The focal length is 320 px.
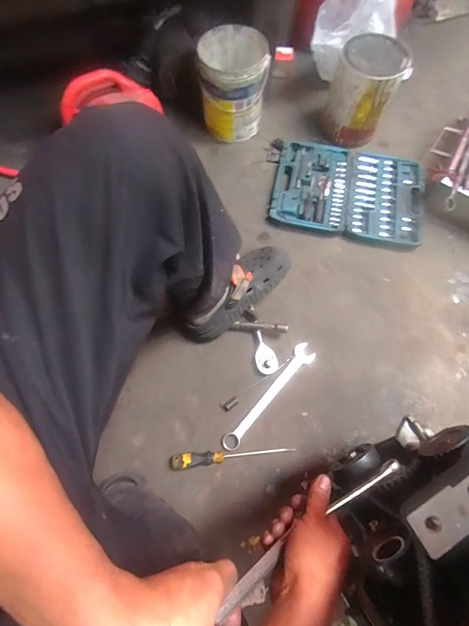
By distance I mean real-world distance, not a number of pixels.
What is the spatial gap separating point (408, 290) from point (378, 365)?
21.4 cm

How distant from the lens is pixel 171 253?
0.337 m

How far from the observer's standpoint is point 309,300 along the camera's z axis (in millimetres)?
799

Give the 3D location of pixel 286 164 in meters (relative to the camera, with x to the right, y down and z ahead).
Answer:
(0.148, -0.419, 0.911)

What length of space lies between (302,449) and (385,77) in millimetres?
900

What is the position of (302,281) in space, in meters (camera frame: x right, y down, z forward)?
(0.173, -0.080, 0.816)

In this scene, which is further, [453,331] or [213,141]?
[213,141]

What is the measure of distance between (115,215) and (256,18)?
0.899 m

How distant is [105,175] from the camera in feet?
0.863

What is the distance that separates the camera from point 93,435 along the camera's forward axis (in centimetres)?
35.4

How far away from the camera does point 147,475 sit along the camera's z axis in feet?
2.128

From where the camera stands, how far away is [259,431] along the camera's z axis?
0.681 metres

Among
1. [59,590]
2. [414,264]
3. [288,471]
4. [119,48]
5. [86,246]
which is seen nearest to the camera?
[59,590]

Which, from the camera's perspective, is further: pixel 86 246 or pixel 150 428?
pixel 150 428

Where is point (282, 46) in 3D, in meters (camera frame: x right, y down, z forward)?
(0.158, -0.871, 1.052)

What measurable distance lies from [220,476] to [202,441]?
7.7 cm

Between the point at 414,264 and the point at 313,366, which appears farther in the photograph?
the point at 414,264

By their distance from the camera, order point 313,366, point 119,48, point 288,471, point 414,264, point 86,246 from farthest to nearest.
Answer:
point 119,48, point 414,264, point 313,366, point 288,471, point 86,246

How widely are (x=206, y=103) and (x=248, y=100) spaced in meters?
0.114

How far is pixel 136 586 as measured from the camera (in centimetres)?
21.6

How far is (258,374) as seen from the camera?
0.721 m

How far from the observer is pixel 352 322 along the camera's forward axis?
0.780 meters

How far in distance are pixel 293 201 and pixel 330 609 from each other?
80.9cm
